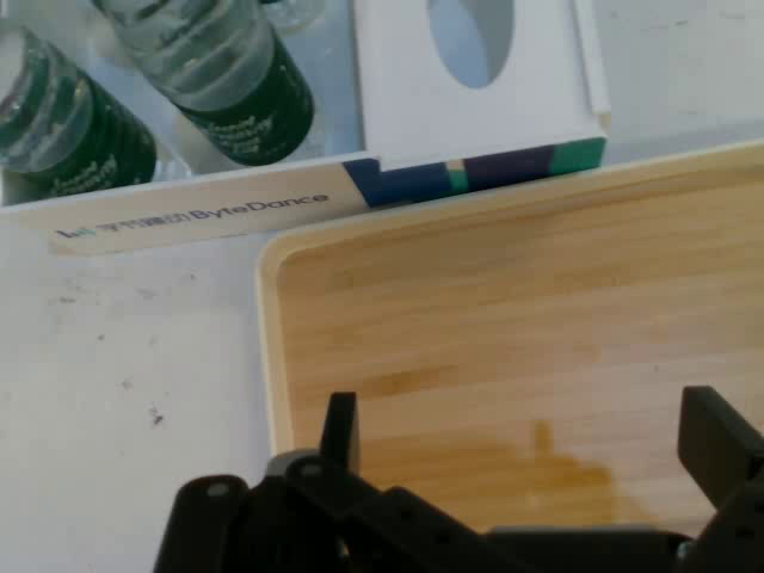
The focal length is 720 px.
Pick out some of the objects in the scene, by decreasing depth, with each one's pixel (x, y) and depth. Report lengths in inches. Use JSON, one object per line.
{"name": "wooden tray", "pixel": [524, 353], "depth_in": 14.9}
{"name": "green labeled water bottle", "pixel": [62, 134], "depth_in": 13.2}
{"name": "green labeled water bottle", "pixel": [222, 63], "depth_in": 12.2}

